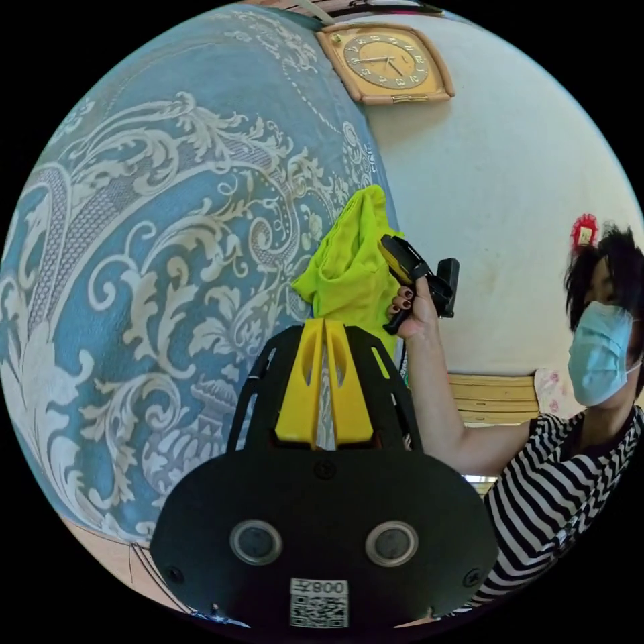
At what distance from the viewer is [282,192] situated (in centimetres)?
16.6

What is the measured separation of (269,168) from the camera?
143 millimetres

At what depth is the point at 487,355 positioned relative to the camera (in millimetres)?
1410

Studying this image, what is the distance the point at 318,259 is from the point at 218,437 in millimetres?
208

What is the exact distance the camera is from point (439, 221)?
0.732 m

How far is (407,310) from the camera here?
297mm

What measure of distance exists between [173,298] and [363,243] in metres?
0.270

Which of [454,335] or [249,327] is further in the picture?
[454,335]

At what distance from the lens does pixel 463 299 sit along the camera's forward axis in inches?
41.59

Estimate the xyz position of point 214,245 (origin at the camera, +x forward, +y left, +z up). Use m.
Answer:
(0.113, 0.079, 0.058)

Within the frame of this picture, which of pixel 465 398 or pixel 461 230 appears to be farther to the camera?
pixel 465 398

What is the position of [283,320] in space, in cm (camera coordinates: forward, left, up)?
(19.1, 4.3, 0.8)

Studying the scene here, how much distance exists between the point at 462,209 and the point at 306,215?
2.897 ft

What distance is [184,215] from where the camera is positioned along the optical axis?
0.288ft

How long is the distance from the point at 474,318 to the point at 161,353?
1618mm

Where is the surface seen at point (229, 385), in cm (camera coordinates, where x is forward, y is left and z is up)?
(13.4, 7.6, -4.6)

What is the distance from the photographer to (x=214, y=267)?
0.116 m

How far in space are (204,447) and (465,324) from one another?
65.05 inches

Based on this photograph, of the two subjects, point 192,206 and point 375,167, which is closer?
point 192,206

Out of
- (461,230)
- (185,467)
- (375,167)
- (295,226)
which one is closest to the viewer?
(185,467)

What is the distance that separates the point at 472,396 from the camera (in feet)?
5.083

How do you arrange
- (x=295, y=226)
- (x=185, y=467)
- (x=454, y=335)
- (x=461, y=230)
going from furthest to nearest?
(x=454, y=335), (x=461, y=230), (x=295, y=226), (x=185, y=467)

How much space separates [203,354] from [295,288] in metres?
0.118
